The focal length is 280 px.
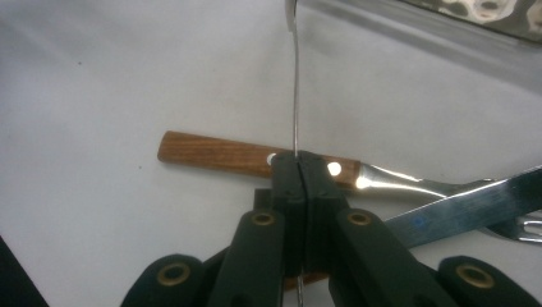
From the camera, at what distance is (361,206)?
12.3 cm

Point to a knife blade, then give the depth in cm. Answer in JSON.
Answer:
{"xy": [462, 209], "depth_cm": 10.7}

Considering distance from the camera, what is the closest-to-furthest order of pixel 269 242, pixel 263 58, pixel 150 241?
pixel 269 242 → pixel 150 241 → pixel 263 58

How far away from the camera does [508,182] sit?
4.17 inches

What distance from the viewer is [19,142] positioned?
17.1cm

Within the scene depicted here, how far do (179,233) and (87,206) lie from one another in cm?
5.6

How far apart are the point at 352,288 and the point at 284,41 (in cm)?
14.3

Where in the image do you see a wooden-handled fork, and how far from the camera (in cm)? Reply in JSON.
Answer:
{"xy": [211, 154], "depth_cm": 13.4}

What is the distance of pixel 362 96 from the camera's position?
0.144 meters

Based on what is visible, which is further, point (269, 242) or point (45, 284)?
point (45, 284)

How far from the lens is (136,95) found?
17.0cm

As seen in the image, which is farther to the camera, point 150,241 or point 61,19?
point 61,19

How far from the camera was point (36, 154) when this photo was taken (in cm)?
16.5

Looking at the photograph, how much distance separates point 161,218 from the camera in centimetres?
13.7

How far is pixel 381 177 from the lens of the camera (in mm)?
119

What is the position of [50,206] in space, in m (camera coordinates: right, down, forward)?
(-0.120, 0.029, 0.150)

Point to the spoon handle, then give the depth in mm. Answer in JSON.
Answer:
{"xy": [294, 96], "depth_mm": 151}

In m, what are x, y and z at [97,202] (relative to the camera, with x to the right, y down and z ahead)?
(-0.091, 0.026, 0.146)

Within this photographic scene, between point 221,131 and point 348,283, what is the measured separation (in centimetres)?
10.6

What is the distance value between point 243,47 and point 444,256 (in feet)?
0.487
